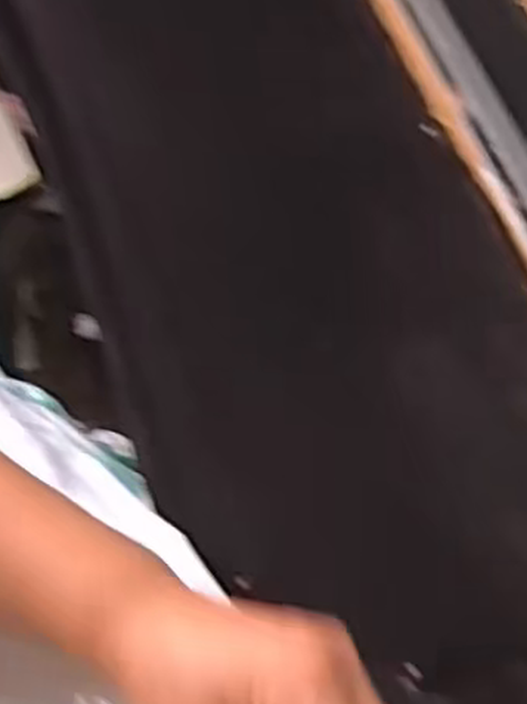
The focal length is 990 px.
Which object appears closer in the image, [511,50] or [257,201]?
[511,50]

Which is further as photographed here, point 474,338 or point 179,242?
point 179,242

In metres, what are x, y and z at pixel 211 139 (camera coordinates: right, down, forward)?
(-0.031, -0.125, 0.619)

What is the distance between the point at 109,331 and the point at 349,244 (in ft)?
0.477

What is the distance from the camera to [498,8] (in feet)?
1.782

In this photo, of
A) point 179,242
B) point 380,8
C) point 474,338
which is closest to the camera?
point 474,338

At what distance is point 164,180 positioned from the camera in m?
0.606

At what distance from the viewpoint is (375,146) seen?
1.979ft

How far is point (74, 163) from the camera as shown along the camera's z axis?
24.13 inches

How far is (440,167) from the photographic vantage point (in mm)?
587

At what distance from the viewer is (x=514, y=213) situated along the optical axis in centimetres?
54.9

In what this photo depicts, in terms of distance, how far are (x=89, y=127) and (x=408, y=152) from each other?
0.191 metres

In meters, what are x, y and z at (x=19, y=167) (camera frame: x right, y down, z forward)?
(-0.241, -0.179, 1.023)

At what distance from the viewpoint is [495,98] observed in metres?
0.564

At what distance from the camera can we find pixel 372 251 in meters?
0.567

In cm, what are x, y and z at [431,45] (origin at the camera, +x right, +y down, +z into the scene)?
(9.9, -17.8, 61.2)

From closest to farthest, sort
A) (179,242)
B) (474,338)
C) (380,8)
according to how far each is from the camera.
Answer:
(474,338) → (179,242) → (380,8)

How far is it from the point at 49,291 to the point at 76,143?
0.697 meters

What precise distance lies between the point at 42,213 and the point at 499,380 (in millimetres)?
982

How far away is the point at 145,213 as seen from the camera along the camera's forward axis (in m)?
0.596

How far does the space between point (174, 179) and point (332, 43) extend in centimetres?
13.4

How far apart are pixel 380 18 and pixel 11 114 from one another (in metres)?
0.511
